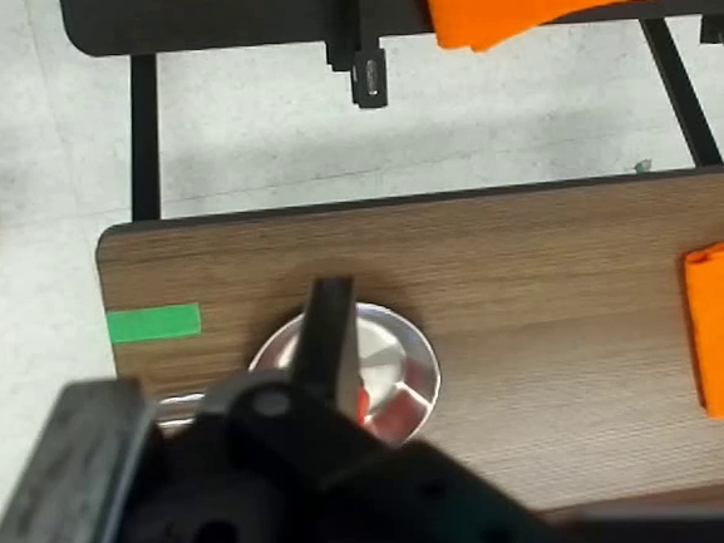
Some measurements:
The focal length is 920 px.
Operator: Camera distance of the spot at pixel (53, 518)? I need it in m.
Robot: 0.098 m
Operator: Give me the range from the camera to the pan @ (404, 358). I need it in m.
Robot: 0.683 m
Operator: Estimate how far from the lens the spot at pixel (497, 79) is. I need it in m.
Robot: 1.323 m
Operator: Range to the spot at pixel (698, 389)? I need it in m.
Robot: 0.737 m
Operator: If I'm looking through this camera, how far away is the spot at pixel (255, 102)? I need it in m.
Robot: 1.308 m
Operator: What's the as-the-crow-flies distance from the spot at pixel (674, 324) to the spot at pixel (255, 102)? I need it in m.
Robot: 0.774 m
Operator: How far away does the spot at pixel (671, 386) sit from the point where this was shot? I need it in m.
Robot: 0.732 m
